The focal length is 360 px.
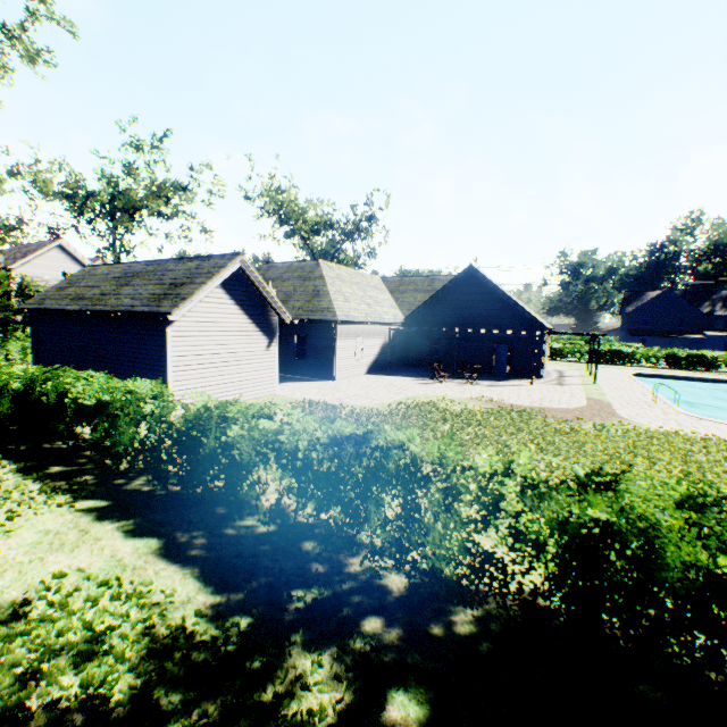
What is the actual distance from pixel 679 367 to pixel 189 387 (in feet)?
142

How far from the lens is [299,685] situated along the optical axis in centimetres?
328

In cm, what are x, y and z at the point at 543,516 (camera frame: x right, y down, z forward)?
(184, 156, 371)

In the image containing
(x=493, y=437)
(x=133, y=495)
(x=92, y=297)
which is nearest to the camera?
(x=133, y=495)

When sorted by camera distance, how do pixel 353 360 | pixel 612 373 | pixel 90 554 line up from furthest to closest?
1. pixel 612 373
2. pixel 353 360
3. pixel 90 554

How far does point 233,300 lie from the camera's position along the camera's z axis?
552 inches

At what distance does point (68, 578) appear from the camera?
171 inches

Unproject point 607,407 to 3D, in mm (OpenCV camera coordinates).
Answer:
(10966, 1968, 16359)

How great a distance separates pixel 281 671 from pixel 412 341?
86.6 ft

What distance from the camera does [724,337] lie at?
187 feet

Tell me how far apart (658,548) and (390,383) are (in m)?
17.5

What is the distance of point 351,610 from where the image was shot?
422 cm

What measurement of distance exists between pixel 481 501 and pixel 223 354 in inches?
472

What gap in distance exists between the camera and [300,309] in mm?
22188

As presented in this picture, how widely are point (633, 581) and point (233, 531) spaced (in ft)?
16.9

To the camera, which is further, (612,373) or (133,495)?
(612,373)

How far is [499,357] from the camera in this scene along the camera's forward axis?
25.7 m

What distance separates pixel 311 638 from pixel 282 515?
1.75m

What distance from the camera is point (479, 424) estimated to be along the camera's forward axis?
12586 millimetres

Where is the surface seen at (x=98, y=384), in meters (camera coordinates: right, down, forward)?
(-6.07, 0.48, 8.32)

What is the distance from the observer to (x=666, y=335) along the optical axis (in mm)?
60719

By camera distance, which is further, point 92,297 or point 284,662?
point 92,297

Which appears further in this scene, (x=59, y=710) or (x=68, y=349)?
(x=68, y=349)
